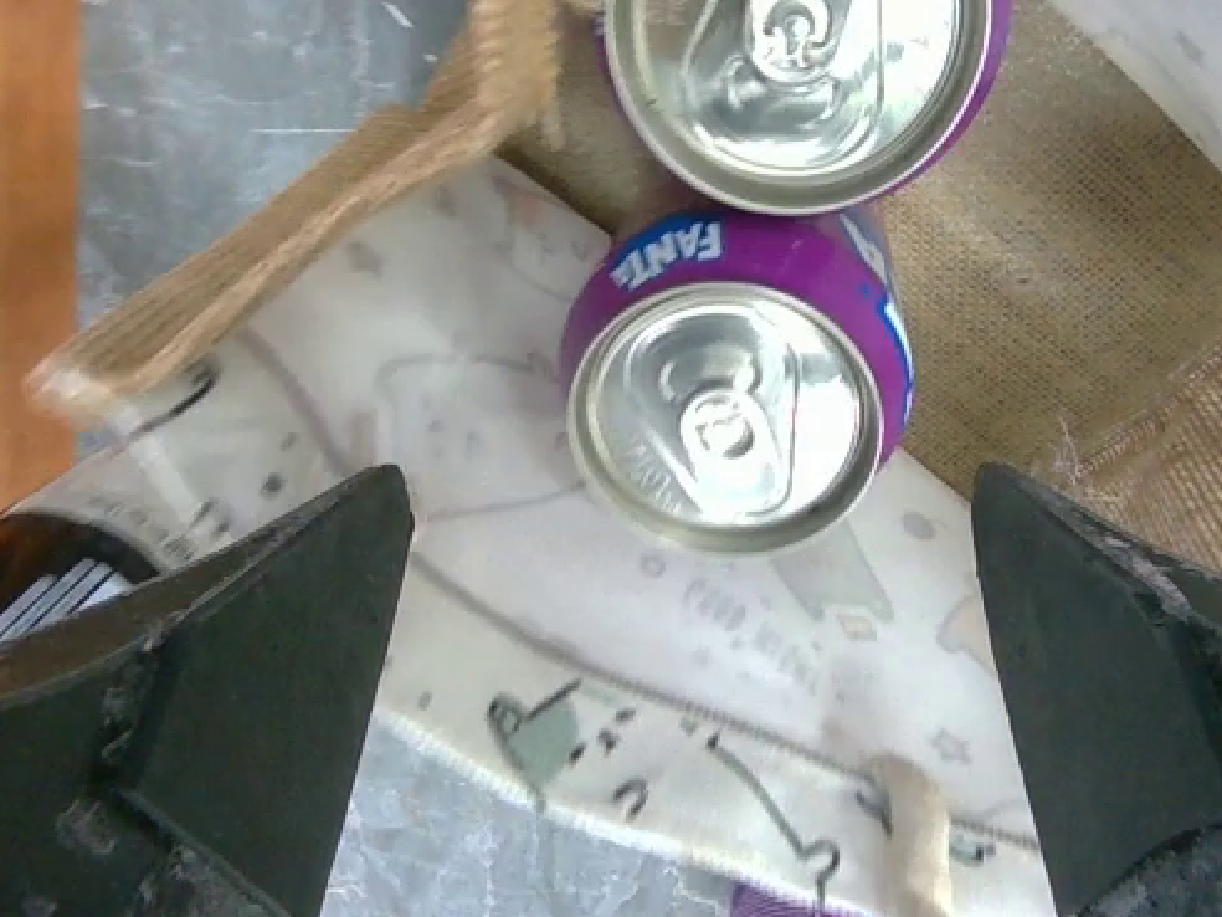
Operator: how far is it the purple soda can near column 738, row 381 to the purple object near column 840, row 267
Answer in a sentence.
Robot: The estimated distance from the purple object near column 840, row 267 to the purple soda can near column 738, row 381 is 2.5 centimetres.
